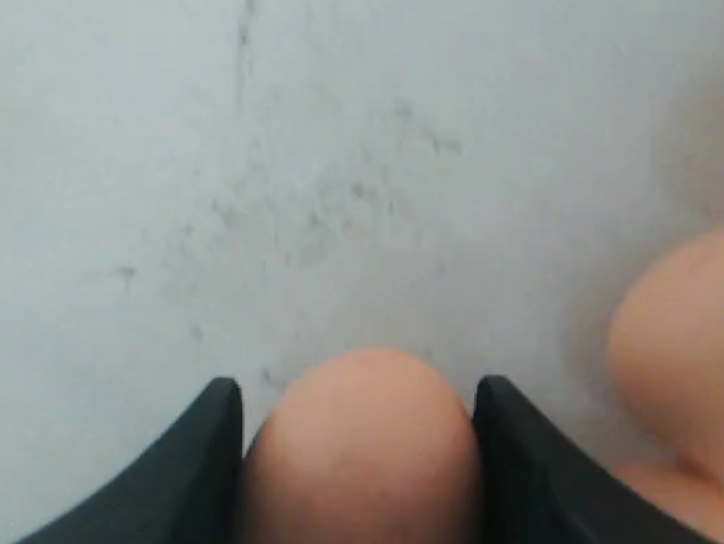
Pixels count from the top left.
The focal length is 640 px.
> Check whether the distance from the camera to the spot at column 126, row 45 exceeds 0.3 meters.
no
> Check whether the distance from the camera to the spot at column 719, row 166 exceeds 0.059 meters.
yes
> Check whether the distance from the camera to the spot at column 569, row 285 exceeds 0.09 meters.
yes
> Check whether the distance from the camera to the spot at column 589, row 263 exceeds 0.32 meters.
no
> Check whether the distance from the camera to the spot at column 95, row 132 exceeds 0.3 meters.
no
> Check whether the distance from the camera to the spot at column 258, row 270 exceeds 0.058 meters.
yes
